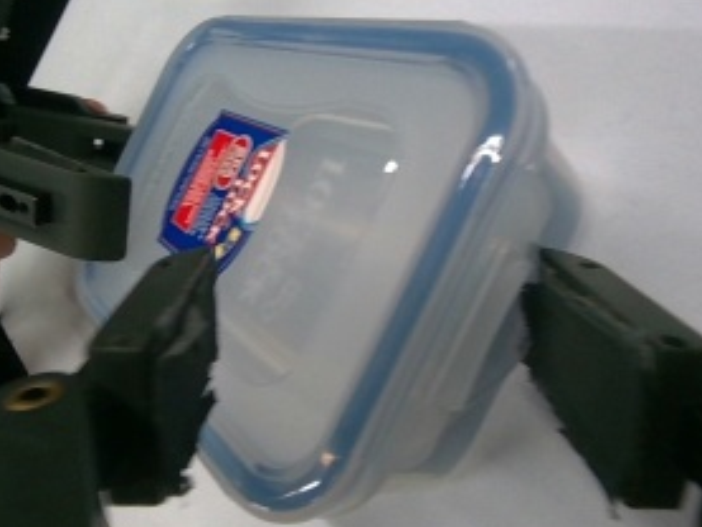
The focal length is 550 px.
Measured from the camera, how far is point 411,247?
0.290ft

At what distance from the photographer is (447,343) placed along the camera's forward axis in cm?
8.5

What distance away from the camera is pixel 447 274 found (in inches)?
3.30

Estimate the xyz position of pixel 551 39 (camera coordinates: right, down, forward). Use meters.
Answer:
(0.051, -0.058, 0.142)

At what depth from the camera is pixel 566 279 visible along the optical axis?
0.277 ft

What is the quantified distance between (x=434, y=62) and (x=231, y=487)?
8.3cm

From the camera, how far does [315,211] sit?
103mm

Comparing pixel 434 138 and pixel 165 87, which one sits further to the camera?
pixel 165 87

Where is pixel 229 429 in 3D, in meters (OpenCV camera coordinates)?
(-0.023, 0.031, 0.102)

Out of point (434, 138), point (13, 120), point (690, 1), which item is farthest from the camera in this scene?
point (13, 120)

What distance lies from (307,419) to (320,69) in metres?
0.071

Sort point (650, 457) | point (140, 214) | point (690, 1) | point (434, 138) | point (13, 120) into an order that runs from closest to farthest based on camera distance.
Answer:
point (650, 457)
point (434, 138)
point (690, 1)
point (140, 214)
point (13, 120)

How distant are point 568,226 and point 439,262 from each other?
0.055m

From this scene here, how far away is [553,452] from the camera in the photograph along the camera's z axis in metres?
0.115

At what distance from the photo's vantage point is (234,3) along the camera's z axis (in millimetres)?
254

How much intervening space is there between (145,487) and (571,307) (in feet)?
0.204

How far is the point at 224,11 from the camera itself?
0.258m

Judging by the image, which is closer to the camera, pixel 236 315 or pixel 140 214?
pixel 236 315

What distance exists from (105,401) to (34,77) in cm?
44.6

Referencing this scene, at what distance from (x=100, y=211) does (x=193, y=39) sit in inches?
2.30

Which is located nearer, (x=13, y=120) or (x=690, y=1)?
(x=690, y=1)

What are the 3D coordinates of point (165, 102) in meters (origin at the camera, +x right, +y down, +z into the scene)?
(-0.054, -0.047, 0.157)

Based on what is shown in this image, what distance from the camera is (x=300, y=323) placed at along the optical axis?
0.098m
